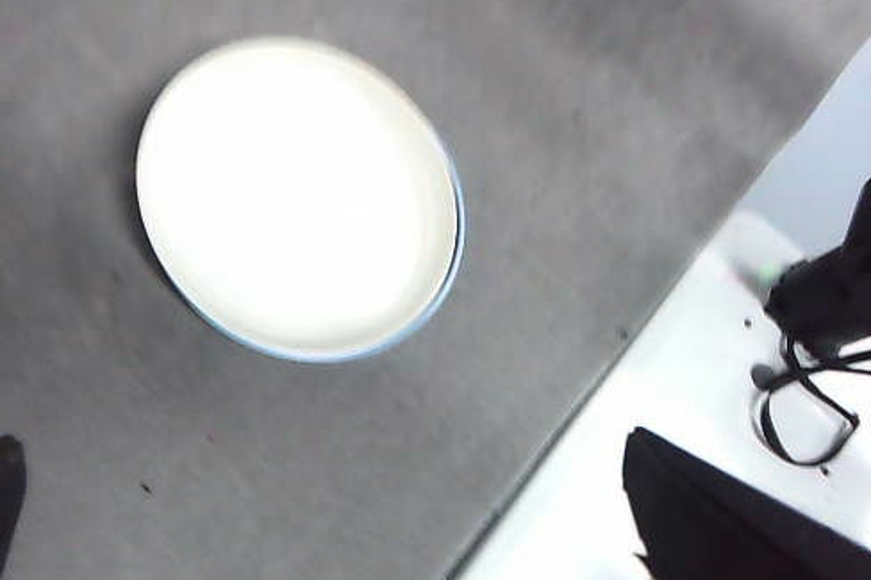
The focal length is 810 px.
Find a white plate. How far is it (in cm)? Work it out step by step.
Pixel: (295, 197)
Edge pixels: (138, 199), (461, 199)
Span in pixels = 461 - 138 = 323 px
True span ≈ 20.3 cm
Depth = focal length × true span / span in pixels = 810 × 20.3 / 323 = 50.9 cm
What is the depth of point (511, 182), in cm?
56.8
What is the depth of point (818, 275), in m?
0.529
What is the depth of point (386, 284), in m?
0.505
